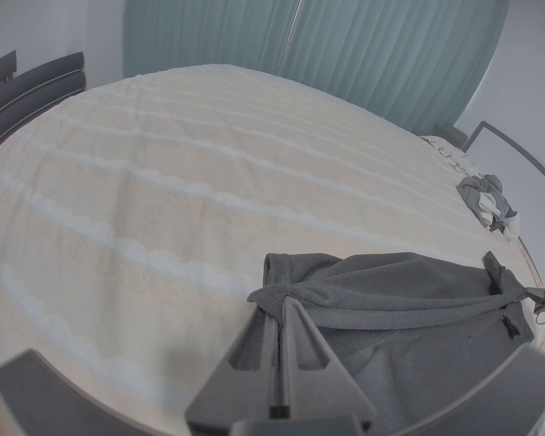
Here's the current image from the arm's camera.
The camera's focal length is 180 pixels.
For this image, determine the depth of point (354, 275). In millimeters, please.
132
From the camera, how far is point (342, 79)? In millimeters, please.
1134
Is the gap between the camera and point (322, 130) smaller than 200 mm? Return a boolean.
false
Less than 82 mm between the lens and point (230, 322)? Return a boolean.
false
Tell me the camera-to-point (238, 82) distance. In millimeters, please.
543
